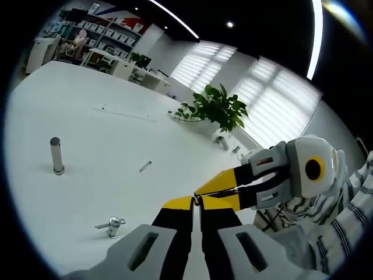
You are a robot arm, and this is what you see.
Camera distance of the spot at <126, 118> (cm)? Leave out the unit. 38.8
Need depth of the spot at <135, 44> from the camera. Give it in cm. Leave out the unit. 307.1
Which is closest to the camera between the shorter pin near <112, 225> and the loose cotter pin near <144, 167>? shorter pin
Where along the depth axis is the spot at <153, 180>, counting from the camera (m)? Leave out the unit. 0.260
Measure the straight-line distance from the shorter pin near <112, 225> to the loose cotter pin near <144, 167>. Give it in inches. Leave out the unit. 7.7
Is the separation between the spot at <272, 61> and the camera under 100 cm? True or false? False.
